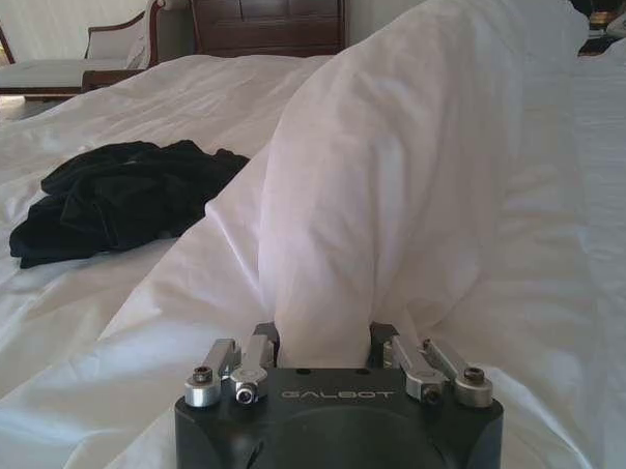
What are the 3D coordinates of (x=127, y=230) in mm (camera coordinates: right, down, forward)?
(-213, -5, 461)

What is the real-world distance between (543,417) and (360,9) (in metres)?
3.61

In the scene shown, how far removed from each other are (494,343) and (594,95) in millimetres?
1177

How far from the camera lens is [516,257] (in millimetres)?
323

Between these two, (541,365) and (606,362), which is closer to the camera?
(541,365)

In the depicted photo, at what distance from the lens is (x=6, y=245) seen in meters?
0.51

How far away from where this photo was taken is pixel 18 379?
1.025ft

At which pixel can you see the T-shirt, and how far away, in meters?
(123,196), 0.466 meters

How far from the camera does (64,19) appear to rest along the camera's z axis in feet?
11.92

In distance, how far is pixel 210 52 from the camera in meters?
3.12

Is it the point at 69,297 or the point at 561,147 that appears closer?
the point at 69,297

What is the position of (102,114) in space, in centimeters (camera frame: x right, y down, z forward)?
(-52.8, -30.1, 100.1)

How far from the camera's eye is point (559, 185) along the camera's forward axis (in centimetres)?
41.8

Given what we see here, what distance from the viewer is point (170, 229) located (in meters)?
0.51

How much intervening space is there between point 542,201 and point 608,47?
167.4cm

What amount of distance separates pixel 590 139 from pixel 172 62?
4.645 ft

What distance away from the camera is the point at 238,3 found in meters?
2.94

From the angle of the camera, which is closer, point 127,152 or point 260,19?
point 127,152
